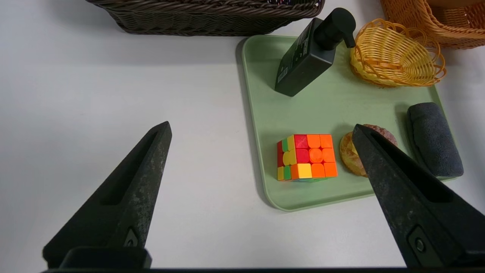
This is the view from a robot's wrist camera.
The length of the dark bottle is what, in cm? Answer in JSON.
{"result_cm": 13.6}
the depth at the puzzle cube, in cm? Answer in JSON.
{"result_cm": 29.9}
Work out how far the rolled grey cloth is from the camera's viewpoint. [cm] Answer in JSON.
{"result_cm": 38.4}
Depth estimate for the dark bottle, please. [cm] Answer in JSON.
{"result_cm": 29.4}
